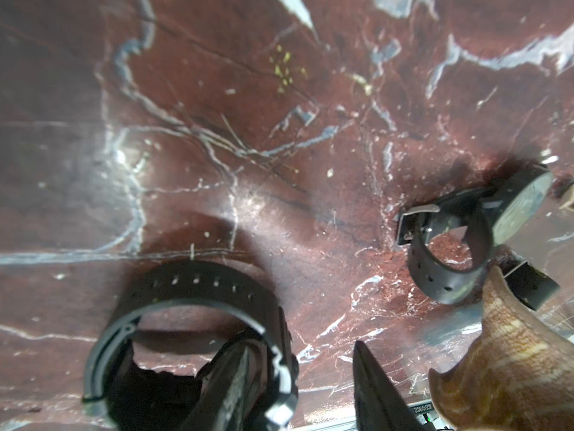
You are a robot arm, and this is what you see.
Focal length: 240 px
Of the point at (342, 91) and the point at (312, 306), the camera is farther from the point at (312, 306).
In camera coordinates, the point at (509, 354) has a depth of 149 mm.
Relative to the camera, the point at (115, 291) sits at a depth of 94 mm.
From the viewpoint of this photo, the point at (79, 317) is 97 mm away.
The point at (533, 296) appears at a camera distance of 148 mm.
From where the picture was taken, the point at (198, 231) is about 88 mm away.
